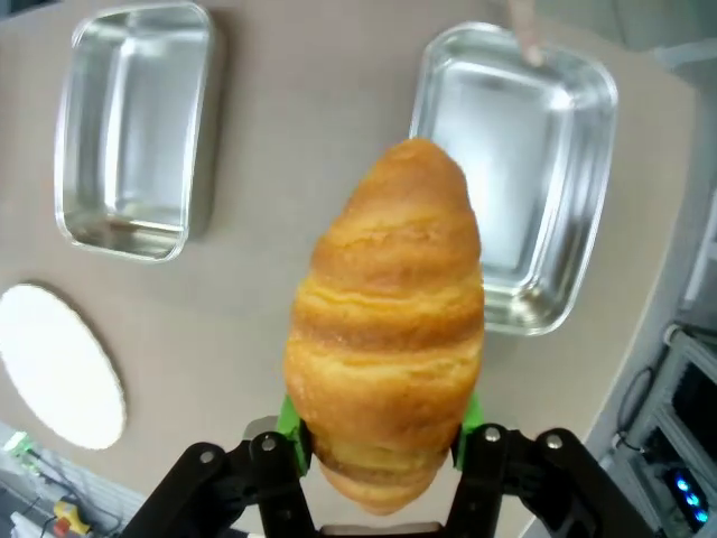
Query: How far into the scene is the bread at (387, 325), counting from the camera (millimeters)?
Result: 100mm
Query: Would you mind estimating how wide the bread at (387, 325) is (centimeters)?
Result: 5.4cm
